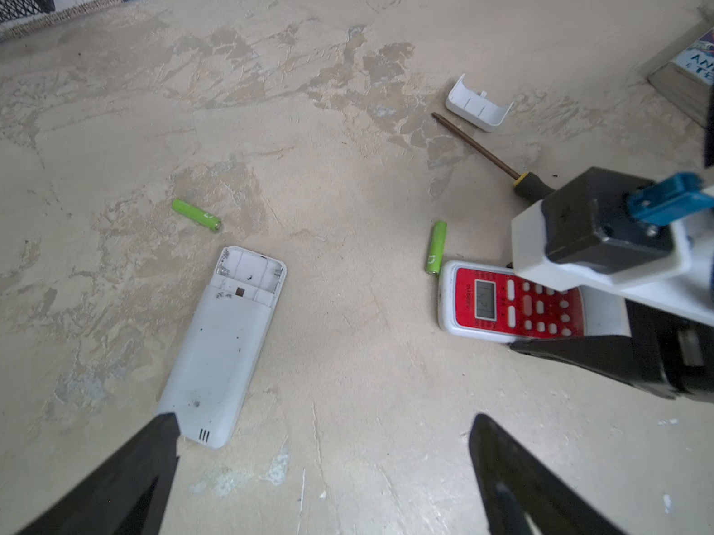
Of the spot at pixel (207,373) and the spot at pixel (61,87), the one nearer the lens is the spot at pixel (207,373).
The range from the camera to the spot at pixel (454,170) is 29 cm.
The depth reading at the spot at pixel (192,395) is 20 cm.
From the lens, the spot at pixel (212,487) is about 20 cm away.
